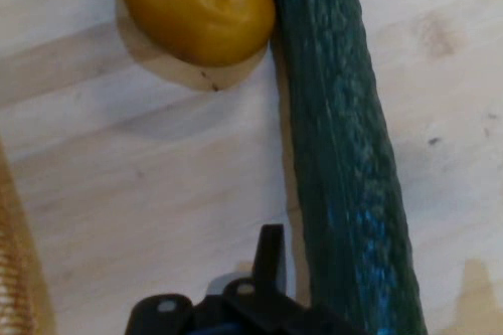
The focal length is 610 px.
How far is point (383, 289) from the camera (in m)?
0.20
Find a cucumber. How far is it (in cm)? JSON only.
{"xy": [356, 233], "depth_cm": 21.0}
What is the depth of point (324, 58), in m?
0.24
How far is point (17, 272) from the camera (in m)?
0.18
